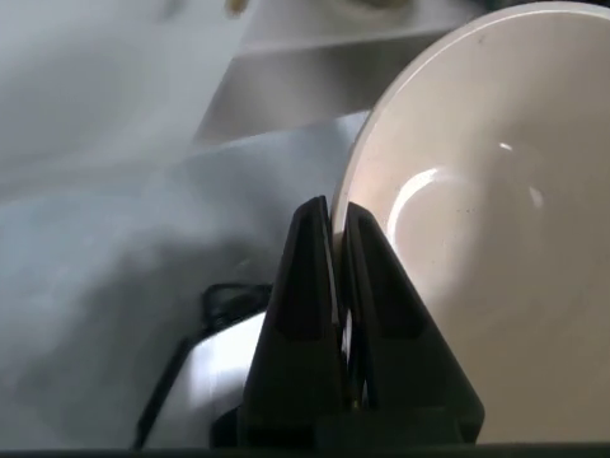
Question: I'd like to know how much farther pixel <78, 300> is than pixel <558, 51> from where the camera is.
Answer: 20.8 inches

Question: I'd like to know how much farther pixel <228, 378> is than pixel <464, 168> from where the camera is.
Answer: 13.5 inches

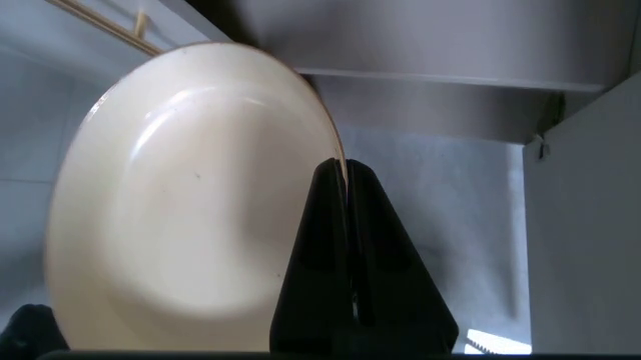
Question: I'd like to know how much farther pixel <480, 227> is than pixel <555, 189> from where the camera is.
Answer: 11.4 inches

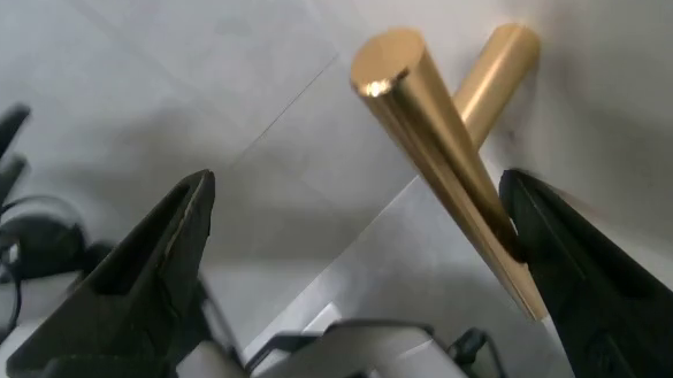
Question: I'd like to know how much farther pixel <328, 228> is than pixel <55, 23> from where the camera is.
Answer: 16.4 inches

